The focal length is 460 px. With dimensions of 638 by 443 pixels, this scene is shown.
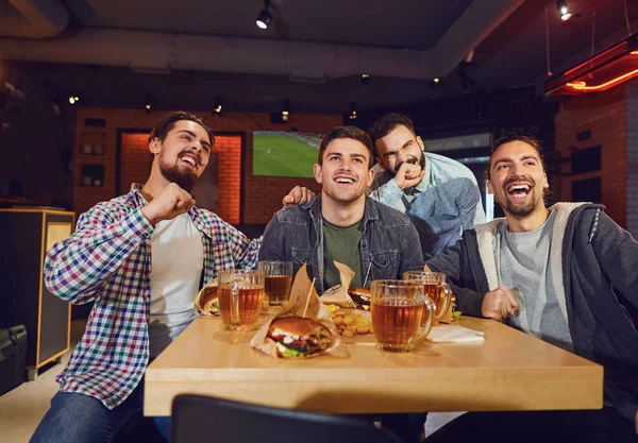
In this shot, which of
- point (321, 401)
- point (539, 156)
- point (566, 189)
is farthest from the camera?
point (566, 189)

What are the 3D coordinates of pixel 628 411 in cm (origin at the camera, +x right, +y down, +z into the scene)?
(91, 56, 135)

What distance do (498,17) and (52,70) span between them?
18.1ft

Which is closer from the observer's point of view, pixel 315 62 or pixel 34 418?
pixel 34 418

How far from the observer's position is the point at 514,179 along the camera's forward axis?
5.99 feet

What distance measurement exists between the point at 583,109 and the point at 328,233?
5.43 metres

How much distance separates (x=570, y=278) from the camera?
1603 millimetres

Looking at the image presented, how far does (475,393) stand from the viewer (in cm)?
85

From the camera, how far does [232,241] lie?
6.94 feet

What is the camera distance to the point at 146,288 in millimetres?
1686

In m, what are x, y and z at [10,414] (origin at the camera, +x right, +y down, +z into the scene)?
(-1.95, 1.22, 2.89)

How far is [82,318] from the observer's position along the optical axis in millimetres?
6137

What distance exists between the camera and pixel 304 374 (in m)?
0.82

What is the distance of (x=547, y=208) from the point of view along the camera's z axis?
189 cm

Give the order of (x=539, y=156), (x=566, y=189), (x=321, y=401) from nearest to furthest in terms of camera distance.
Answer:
(x=321, y=401) → (x=539, y=156) → (x=566, y=189)

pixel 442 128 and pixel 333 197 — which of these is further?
pixel 442 128

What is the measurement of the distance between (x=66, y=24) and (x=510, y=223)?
498cm

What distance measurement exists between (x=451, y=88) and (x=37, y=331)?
19.4 ft

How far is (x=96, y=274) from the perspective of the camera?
1.42 m

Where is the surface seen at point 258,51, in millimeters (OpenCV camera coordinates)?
(-715, -2024, 5461)

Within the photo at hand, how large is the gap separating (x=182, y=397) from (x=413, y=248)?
1.57 metres

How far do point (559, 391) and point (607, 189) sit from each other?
219 inches

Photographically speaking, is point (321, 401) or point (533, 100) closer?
point (321, 401)
